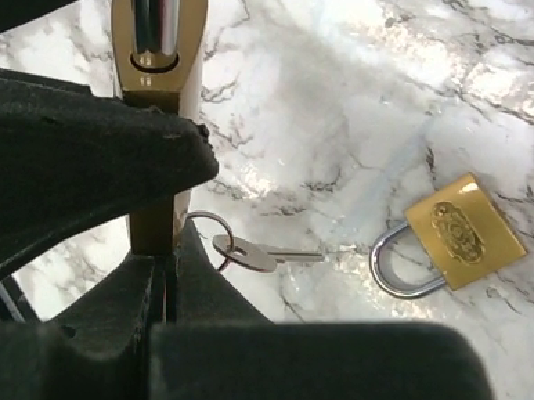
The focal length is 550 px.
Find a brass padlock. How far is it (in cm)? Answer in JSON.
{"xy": [465, 234], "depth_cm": 20.7}
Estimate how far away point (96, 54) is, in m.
0.36
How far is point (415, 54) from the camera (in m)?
0.24
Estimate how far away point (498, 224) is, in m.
0.20
